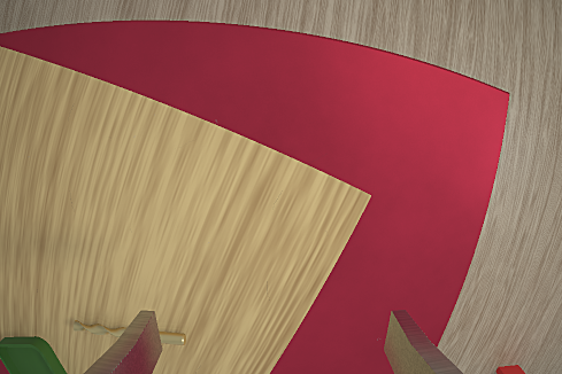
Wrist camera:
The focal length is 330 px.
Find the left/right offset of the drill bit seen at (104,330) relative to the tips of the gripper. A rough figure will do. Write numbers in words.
left by one hundred forty-nine millimetres

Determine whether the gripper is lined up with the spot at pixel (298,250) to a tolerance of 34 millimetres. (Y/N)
Y

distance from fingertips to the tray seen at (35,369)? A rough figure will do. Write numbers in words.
three hundred thirty-seven millimetres

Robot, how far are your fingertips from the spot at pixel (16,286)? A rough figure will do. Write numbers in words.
two hundred eighty-two millimetres

